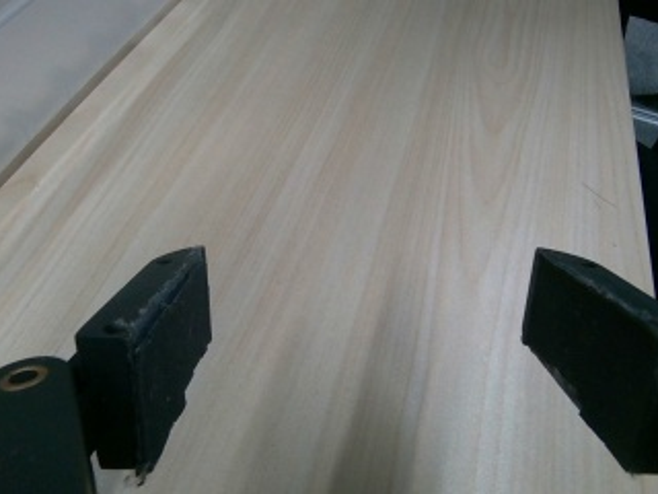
The spot at (299, 371) sits 14.0 cm from the camera.
The camera is separated from the spot at (268, 431) by 13.0 cm.
The camera is separated from the spot at (397, 252) by 16.8 cm.
The camera is separated from the spot at (589, 441) by 13.7 cm.
Checking the spot at (54, 103) against the spot at (249, 56), the one with less depth is the spot at (54, 103).
The spot at (502, 447) sits 13.4 cm from the camera.
Between the spot at (249, 56) and the spot at (589, 441), the distance is 21.2 cm.
